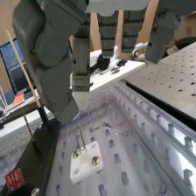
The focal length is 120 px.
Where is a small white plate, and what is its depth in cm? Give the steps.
Pixel: (86, 168)
Edge pixels: (70, 169), (100, 154)
Apparent size = √((100 − 70)² + (169 − 154)²) = 34 px
Actual size ≈ 3.9 cm
Distance = focal length × actual size / apparent size = 120 × 3.9 / 34 = 13.8 cm
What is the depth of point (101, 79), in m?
0.759
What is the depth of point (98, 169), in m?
0.137
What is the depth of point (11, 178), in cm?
14.5
